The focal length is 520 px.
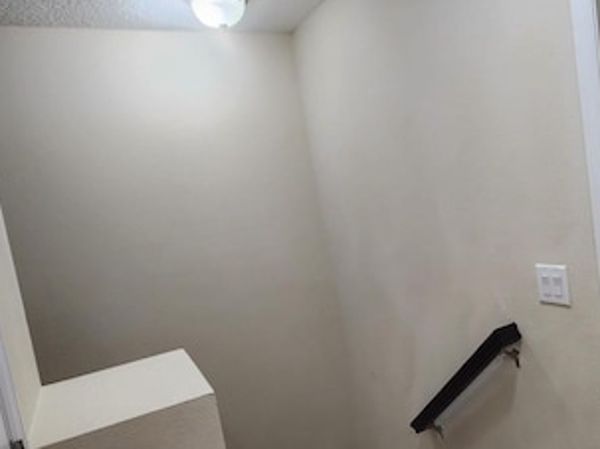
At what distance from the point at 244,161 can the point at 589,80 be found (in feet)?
6.48

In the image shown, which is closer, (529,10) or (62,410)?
(529,10)

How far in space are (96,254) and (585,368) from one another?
2.23 m

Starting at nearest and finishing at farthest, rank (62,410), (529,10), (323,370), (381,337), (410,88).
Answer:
1. (529,10)
2. (62,410)
3. (410,88)
4. (381,337)
5. (323,370)

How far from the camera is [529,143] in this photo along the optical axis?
55.6 inches

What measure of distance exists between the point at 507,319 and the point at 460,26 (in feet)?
3.20

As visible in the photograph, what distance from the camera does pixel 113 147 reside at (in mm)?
2711

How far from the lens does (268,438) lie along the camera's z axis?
296 cm

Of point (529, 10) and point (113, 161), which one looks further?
point (113, 161)

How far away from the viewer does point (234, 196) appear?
2901 mm

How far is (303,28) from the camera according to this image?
9.10ft

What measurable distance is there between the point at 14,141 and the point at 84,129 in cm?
27

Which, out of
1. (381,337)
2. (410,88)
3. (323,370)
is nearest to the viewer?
(410,88)

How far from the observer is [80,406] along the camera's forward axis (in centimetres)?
162

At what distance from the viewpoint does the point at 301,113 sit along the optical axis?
117 inches

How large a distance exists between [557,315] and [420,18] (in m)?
1.14

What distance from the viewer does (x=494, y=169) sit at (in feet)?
5.17

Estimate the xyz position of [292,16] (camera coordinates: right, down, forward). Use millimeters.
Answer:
(-4, -1034, 2697)

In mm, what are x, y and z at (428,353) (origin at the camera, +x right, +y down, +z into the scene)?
(573, 563, 2166)

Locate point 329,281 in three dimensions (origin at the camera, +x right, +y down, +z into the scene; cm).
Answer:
(20, 34, 305)

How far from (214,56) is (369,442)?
2.27m

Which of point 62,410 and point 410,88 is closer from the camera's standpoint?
point 62,410

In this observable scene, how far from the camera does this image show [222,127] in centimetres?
286
